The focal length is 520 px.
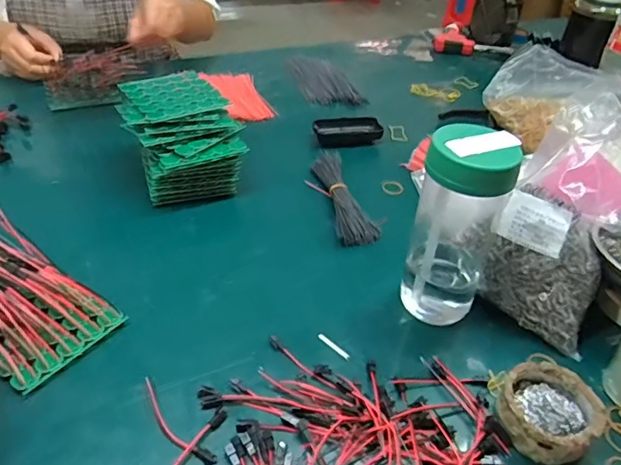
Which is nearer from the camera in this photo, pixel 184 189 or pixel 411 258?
pixel 411 258

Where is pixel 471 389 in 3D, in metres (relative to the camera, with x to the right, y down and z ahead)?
(0.154, 0.151, 0.491)

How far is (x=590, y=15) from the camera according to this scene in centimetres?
99.8

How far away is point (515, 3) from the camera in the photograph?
1.225 metres

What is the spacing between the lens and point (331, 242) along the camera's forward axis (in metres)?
0.644

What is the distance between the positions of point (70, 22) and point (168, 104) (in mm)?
518

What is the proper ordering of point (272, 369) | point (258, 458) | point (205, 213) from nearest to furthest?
point (258, 458) → point (272, 369) → point (205, 213)

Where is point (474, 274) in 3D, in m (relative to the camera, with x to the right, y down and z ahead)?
(0.180, 0.046, 0.558)

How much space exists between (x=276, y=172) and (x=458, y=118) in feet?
1.274

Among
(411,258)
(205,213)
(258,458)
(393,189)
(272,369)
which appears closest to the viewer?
(258,458)

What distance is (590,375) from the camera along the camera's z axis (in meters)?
0.514

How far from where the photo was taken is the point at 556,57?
3.234ft

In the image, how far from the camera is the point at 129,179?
0.749m

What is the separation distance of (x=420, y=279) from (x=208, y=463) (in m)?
0.265

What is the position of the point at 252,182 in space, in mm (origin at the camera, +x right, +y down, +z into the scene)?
(-82, -72, 748)

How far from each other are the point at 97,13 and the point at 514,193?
0.899 m

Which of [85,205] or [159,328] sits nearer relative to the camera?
[159,328]

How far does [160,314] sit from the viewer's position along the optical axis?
0.542 meters

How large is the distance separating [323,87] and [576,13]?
56.1 cm

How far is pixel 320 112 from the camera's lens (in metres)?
0.965

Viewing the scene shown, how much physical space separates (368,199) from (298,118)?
0.275 m

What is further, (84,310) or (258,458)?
(84,310)

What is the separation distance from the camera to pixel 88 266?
0.583 m
